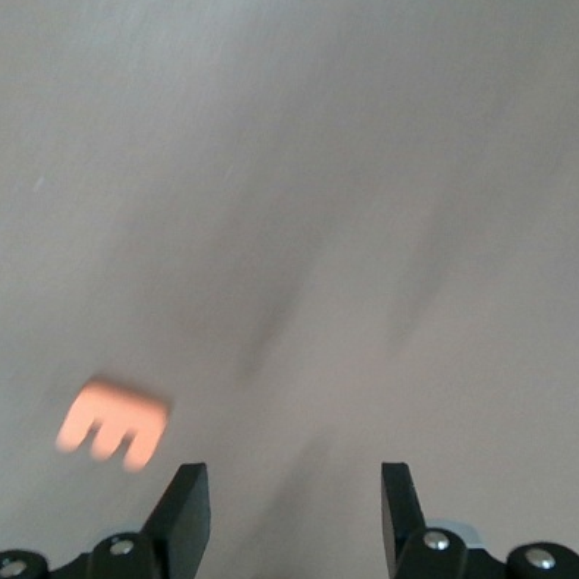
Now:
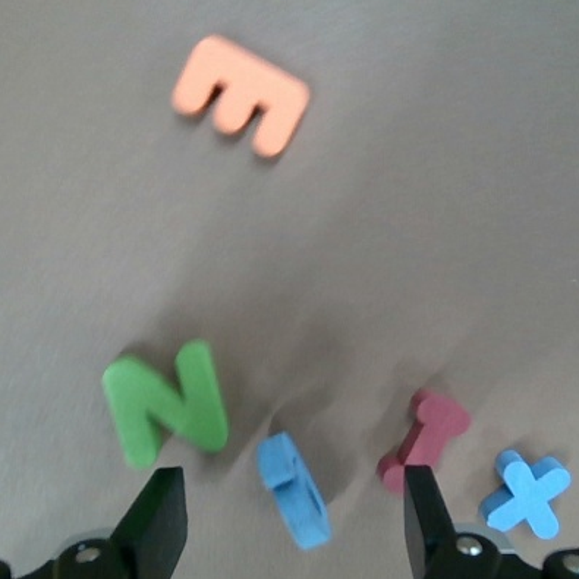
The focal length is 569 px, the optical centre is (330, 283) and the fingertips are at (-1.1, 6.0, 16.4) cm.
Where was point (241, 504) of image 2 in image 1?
out of view
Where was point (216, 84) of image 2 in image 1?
[92, 423]
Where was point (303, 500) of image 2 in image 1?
out of view
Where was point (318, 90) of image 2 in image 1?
[175, 406]
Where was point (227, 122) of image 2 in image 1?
[102, 451]
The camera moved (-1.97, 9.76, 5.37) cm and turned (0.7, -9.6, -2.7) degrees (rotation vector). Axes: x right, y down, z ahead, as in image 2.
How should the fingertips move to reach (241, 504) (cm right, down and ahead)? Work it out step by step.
Same point in image 1: out of view, so can't triangulate
Estimated depth ≈ 17.3 cm
Right of the camera = (x - centre x) · depth / focal length = (241 - 330) · 17.3 / 569 = -2.7 cm
Down from the camera = (y - centre y) · depth / focal length = (504 - 283) · 17.3 / 569 = 6.7 cm
Offset = (right, down, depth) - fingertips = (-2.7, 6.7, 17.3) - (-1.1, 6.0, 16.4) = (-1.6, 0.7, 0.9) cm
Between the fingers? maybe
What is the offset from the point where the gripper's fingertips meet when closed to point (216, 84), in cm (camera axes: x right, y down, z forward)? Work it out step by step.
Same point in image 1: (92, 423)
Lens distortion: small
With the camera's turn undone = (92, 423) rotated by (-0.7, 9.6, 2.7) degrees = (191, 414)
Disparity in y = 414 - 84 = 330 px
Pixels from centre = 414 - 283 = 131 px
Depth = (focal length · move down - pixels from centre · move ahead) / disparity = (569 · 9.76 - 131 · 5.37) / 330 = (5553.44 - 703.47) / 330 = 4849.97 / 330 = 14.7 cm
Right of the camera = (x - centre x) · depth / focal length = (216 - 330) · 14.7 / 569 = -2.9 cm
Down from the camera = (y - centre y) · depth / focal length = (84 - 283) · 14.7 / 569 = -5.1 cm
Offset = (right, down, depth) - fingertips = (-2.9, -5.1, 14.7) - (-1.1, 6.0, 16.4) = (-1.8, -11.1, -1.7) cm
Between the fingers? no
